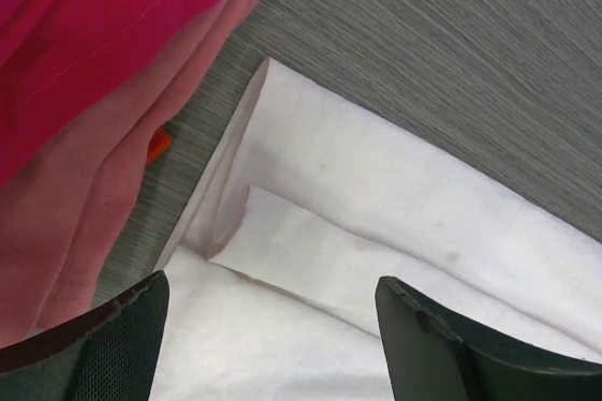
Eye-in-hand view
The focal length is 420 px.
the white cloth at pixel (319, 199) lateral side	right
